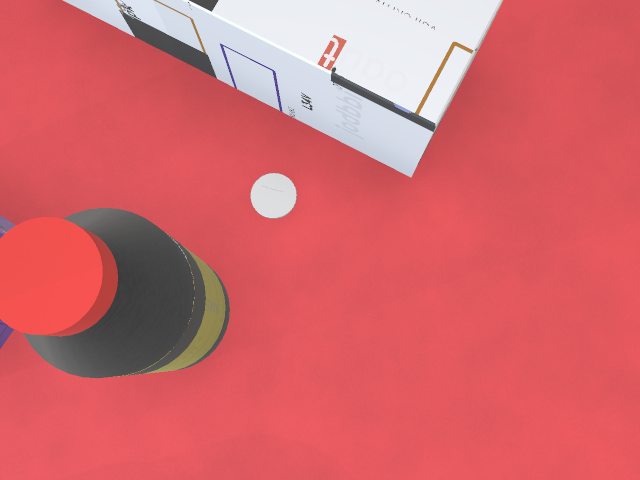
Of the coin at (273,195) and the bottle at (109,294), which sits deeper in the scene? Tell me briefly. Answer: I'd go with the coin.
How far into the scene is the spot at (259,78), counting from the camera? Roughly is fine. Tell me briefly. Answer: The depth is 30 centimeters.
How far do you reckon the bottle at (109,294) is from the coin at (273,195)? Roughly is fine. Tell me briefly. Answer: Roughly 15 centimeters in a straight line.
What depth would a depth sensor at the camera report for the spot at (59,201)? Roughly is fine. Tell me briefly. Answer: Approximately 33 centimeters.
Say the depth of the spot at (448,87). Roughly is fine. Tell me briefly. Answer: Roughly 25 centimeters from the viewpoint.
